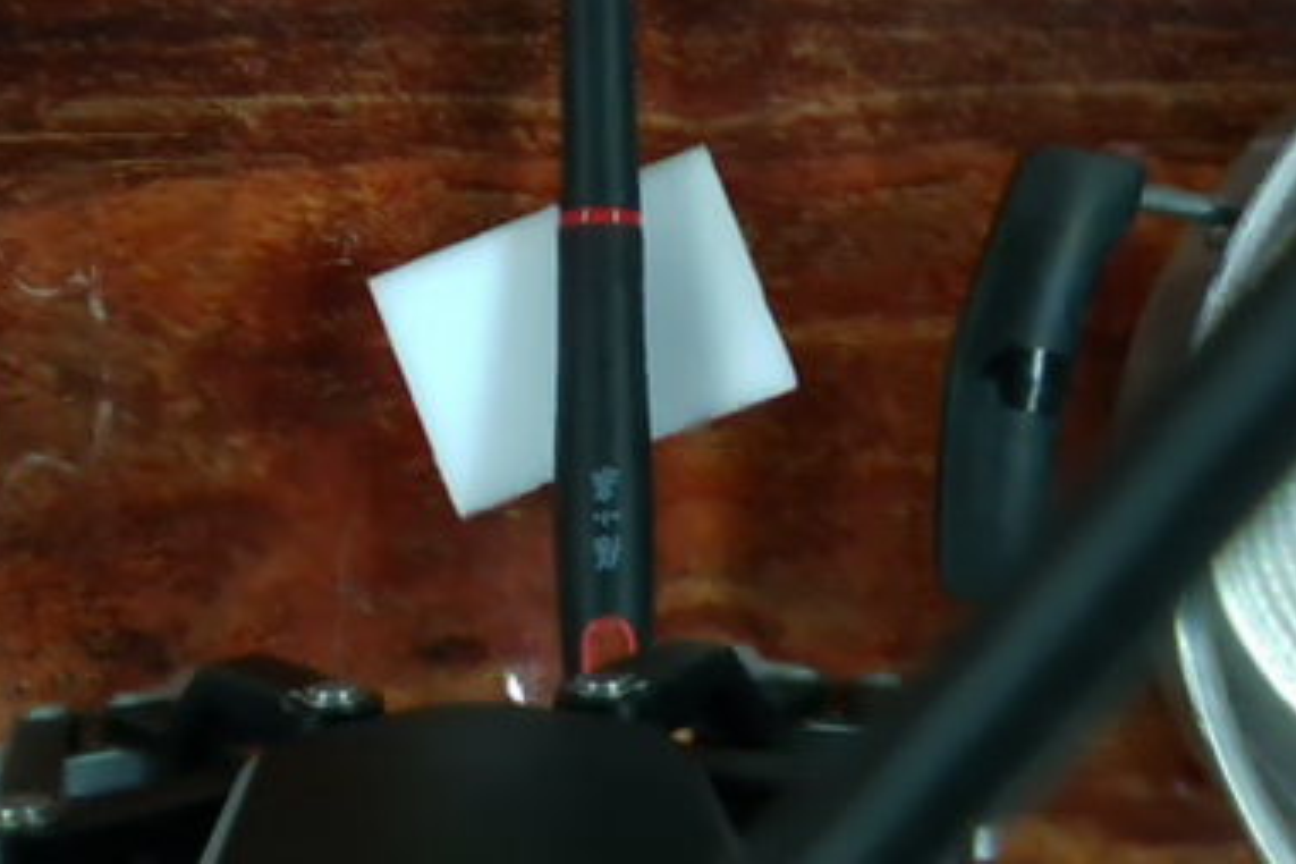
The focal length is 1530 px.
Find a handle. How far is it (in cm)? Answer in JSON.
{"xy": [1066, 212], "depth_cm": 34.1}
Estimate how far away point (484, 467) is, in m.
0.419
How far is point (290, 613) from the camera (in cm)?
44.9
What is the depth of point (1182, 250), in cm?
39.7
